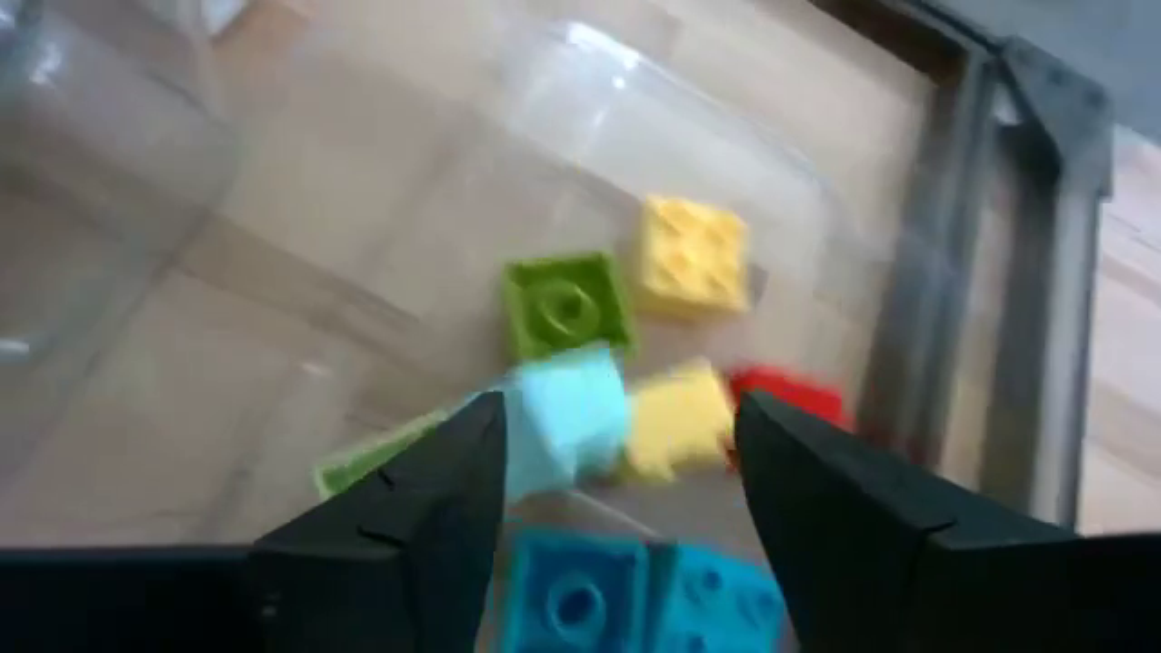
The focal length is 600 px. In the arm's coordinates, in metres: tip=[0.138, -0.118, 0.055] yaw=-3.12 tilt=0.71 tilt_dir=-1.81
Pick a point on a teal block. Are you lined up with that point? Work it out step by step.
Teal block: pixel (566, 401)
Spot straight below the gripper: (586, 450)
Offset right in the image ≈ -0.005 m
Offset up in the image ≈ 0.012 m
Image right, in the arm's axes = (cos(yaw), sin(yaw)) = (cos(-3.12), sin(-3.12)) = (-1.000, -0.022)
Image up, in the arm's axes = (-sin(yaw), cos(yaw)) = (0.022, -1.000)
Move = offset right × image right + offset up × image up = -0.005 × (-1.000, -0.022) + 0.012 × (0.022, -1.000) = (0.005, -0.012) m
Goal = tip + move = (0.138, -0.118) + (0.005, -0.012) = (0.143, -0.130) m
Distance to move = √(0.005² + (-0.012)²) = 0.013 m
Lined up (within 0.02 m)? 0.013 < 0.02, so yes
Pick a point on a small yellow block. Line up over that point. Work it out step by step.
Small yellow block: pixel (682, 409)
Spot straight below the gripper: (586, 450)
Offset right in the image ≈ 0.029 m
Offset up in the image ≈ 0.013 m
Image right, in the arm's axes = (cos(yaw), sin(yaw)) = (cos(-3.12), sin(-3.12)) = (-1.000, -0.022)
Image up, in the arm's axes = (-sin(yaw), cos(yaw)) = (0.022, -1.000)
Move = offset right × image right + offset up × image up = 0.029 × (-1.000, -0.022) + 0.013 × (0.022, -1.000) = (-0.029, -0.014) m
Goal = tip + move = (0.138, -0.118) + (-0.029, -0.014) = (0.109, -0.132) m
Distance to move = √((-0.029)² + (-0.014)²) = 0.032 m
Lined up before the move (within 0.02 m)? 0.032 ≥ 0.02, so no
